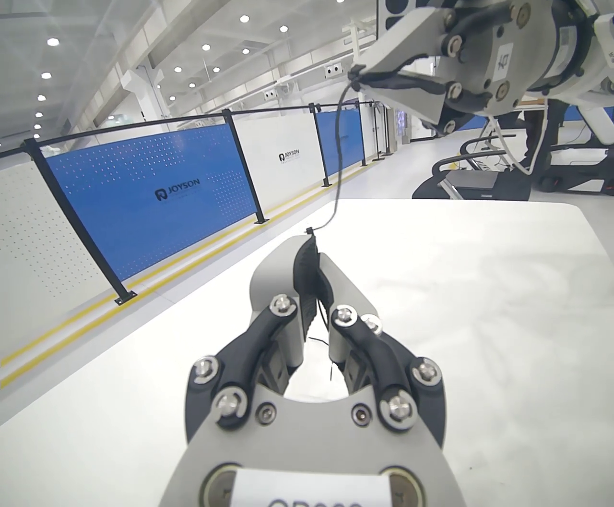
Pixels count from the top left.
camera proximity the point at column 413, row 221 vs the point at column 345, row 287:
point at column 345, row 287
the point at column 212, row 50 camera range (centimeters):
465.0
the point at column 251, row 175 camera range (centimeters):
251.3
